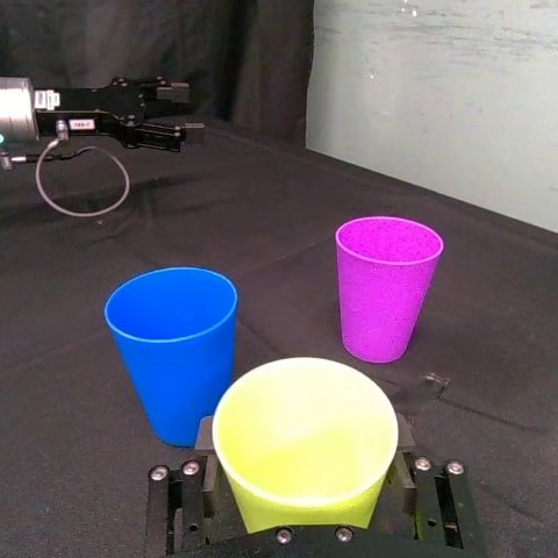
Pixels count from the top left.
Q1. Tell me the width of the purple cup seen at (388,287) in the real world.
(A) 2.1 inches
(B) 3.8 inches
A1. (A) 2.1 inches

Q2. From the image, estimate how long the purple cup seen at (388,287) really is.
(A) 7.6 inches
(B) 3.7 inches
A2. (B) 3.7 inches

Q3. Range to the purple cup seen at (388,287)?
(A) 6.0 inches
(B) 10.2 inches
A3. (B) 10.2 inches

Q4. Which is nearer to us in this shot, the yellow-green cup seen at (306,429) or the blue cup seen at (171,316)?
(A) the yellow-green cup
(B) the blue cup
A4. (A) the yellow-green cup

